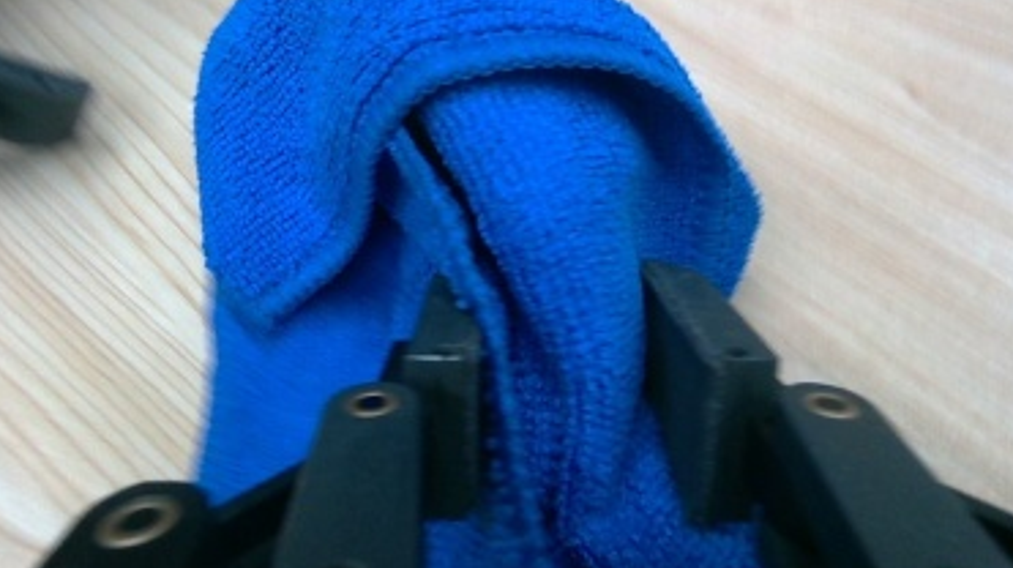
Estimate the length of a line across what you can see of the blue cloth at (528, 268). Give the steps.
True size: about 10.3 cm
Endpoints: (212, 271), (742, 267)
Apparent size = sqrt((742 - 212)^2 + (271 - 267)^2) = 530 px
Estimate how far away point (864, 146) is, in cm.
15.8
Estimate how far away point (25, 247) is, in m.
0.150
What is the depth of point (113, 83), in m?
0.180
